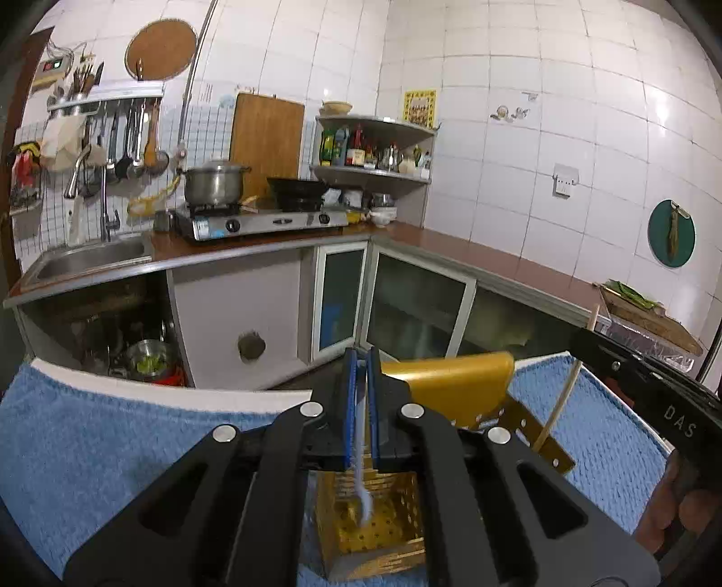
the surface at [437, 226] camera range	1.66 m.
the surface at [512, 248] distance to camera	1.37 m.
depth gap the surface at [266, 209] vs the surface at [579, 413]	0.84 m.
